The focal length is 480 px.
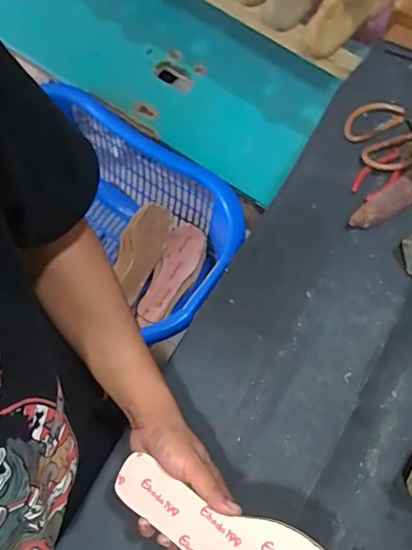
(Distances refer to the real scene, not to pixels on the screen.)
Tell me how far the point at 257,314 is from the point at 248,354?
5.5cm

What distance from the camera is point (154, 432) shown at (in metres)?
0.453

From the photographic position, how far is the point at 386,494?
0.558m

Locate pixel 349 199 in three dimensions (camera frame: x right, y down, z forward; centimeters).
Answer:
(19.8, -9.2, 68.4)

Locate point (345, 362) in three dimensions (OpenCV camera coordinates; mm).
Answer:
(178, 117, 597)

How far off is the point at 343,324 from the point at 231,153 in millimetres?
593

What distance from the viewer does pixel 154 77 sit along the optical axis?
1140mm

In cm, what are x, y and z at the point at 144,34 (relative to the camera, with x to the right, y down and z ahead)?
(-13.6, -51.2, 119.4)

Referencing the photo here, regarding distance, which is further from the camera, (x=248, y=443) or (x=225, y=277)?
(x=225, y=277)

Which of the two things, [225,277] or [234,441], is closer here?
[234,441]

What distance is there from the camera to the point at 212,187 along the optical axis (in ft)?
3.259

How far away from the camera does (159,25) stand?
1.212 metres

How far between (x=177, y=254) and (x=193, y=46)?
47.4 cm

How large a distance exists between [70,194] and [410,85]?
1.915 feet

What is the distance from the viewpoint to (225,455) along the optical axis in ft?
1.799

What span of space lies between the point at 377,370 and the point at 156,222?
2.085ft

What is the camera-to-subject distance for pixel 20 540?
0.356 meters

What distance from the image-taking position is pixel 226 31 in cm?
115.3

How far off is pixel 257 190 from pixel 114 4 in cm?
55.2

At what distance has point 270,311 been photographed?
62.6 cm
